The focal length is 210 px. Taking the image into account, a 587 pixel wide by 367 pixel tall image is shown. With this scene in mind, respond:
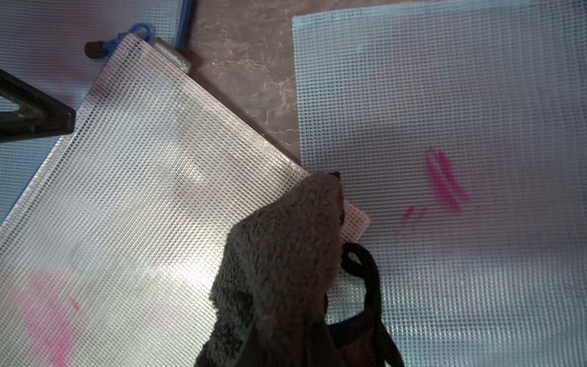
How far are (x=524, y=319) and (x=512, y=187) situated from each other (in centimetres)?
8.9

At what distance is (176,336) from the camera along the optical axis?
166 mm

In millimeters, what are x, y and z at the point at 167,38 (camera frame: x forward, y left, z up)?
(183, 110, 119)

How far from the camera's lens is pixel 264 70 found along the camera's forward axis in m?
0.18

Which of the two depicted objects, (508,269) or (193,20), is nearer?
(508,269)

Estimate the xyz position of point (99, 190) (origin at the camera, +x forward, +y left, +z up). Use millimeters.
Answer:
(177, 164, -8)

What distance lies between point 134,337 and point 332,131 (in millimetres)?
227

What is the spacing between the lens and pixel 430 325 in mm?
154

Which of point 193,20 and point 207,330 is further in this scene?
point 193,20

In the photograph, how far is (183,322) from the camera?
0.543ft

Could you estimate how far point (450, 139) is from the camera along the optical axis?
0.16 meters

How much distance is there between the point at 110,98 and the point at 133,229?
0.360ft

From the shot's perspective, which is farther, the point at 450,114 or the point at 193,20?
the point at 193,20

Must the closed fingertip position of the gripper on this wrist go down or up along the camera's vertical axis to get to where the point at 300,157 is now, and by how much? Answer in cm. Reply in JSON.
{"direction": "up", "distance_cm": 6.9}

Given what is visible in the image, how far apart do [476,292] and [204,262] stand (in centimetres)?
20.8

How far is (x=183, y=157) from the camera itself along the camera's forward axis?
17.3 cm

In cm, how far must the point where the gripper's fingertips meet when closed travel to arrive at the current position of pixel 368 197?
9.9

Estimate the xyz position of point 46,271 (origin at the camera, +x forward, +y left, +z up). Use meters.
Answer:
(0.179, 0.212, -0.073)

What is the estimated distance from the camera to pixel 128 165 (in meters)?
0.18

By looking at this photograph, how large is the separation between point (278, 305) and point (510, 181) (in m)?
0.19

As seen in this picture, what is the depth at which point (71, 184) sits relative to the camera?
0.18 meters

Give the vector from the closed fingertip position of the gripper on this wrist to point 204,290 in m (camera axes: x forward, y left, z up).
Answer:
(0.070, 0.070, -0.031)

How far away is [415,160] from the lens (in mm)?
161

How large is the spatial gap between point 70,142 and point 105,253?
9.7 centimetres

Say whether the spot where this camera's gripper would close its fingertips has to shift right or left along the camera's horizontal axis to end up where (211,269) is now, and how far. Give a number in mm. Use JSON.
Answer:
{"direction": "left", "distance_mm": 64}
